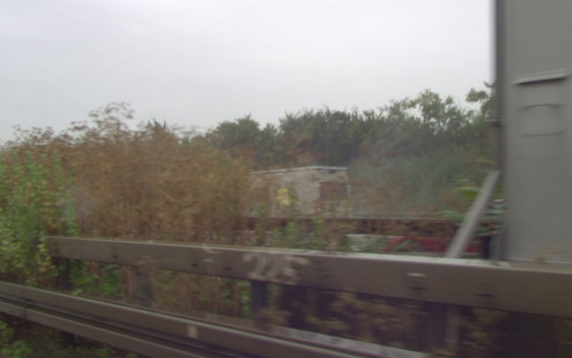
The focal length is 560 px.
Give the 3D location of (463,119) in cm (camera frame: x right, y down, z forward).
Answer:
(975, -316, 3087)

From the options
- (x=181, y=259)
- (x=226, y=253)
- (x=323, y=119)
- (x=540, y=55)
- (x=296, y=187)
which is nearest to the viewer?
(x=540, y=55)

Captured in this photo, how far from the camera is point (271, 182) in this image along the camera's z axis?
19.1 feet

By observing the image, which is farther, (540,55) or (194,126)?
(194,126)

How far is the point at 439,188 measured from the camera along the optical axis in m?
5.32

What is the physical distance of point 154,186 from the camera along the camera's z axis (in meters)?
5.80

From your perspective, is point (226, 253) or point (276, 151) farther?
point (276, 151)

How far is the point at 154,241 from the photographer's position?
497 centimetres

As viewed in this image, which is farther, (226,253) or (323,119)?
(323,119)

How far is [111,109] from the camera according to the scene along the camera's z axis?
665 centimetres

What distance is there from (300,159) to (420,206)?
1.30 m

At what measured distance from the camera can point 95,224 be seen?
536 cm

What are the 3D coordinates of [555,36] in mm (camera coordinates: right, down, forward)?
(1633, -835, 3392)

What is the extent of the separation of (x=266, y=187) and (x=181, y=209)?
1.14 meters

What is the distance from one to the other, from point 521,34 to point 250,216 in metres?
2.84

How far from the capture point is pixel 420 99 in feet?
105

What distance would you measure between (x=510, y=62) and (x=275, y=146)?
2975 millimetres

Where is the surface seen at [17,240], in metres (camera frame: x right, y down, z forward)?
(-2.49, 0.56, 5.31)

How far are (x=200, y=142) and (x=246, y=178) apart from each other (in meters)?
0.56

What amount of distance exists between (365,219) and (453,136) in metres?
29.8

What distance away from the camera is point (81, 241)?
5282 millimetres

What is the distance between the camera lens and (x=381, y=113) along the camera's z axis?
33.7m

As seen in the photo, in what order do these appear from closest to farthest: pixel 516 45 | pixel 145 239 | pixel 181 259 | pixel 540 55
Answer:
pixel 540 55 < pixel 516 45 < pixel 145 239 < pixel 181 259
